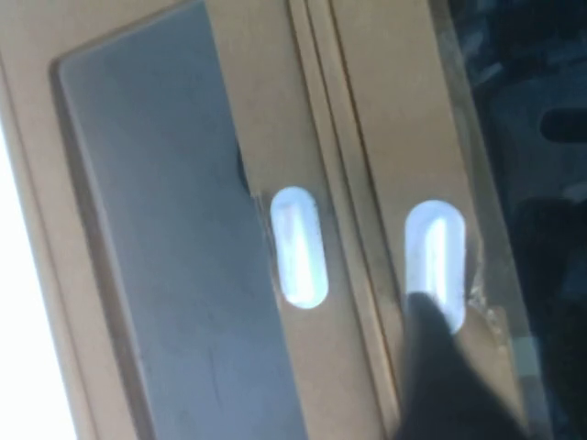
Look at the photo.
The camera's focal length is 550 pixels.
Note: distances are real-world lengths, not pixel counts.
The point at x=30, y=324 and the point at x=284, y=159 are 13.5 centimeters apart.
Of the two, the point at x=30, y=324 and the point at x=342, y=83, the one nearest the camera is the point at x=342, y=83.
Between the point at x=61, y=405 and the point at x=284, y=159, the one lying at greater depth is the point at x=61, y=405.
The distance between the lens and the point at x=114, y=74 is 20.8 centimeters.
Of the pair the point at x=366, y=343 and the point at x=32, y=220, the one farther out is the point at x=32, y=220.
